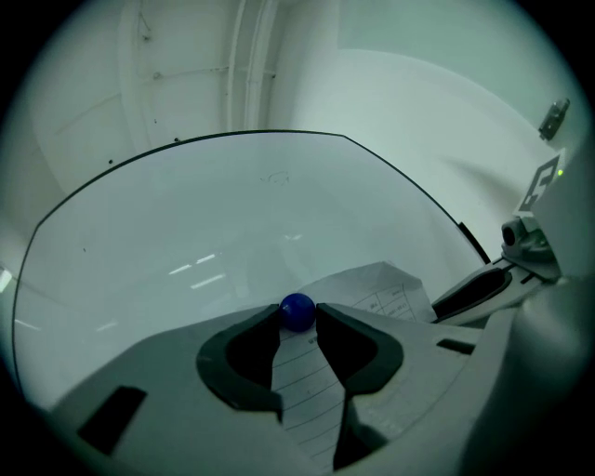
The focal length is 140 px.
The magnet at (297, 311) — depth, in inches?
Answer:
4.0
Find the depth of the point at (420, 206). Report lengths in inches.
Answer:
11.3
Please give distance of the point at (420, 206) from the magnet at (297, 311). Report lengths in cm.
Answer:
38.8
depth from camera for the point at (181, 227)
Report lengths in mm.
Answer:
128
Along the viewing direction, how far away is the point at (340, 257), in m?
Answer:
0.148
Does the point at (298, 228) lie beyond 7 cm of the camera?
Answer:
yes
